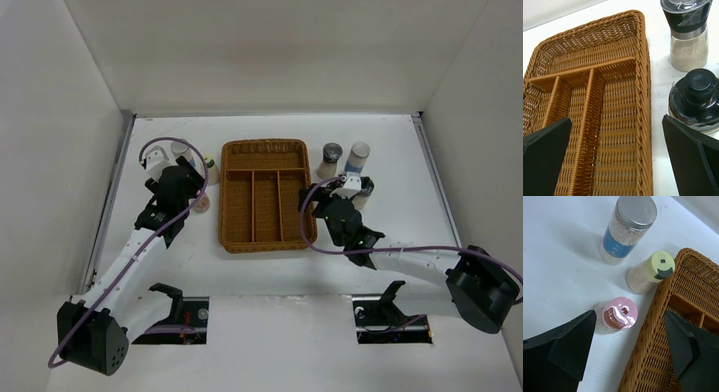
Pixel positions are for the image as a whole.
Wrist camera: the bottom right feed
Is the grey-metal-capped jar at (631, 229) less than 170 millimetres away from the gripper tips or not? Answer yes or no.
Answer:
Yes
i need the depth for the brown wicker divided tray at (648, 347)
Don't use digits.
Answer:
Two hundred seventy-nine millimetres
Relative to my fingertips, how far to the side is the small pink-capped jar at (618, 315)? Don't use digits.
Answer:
Left: eighteen millimetres
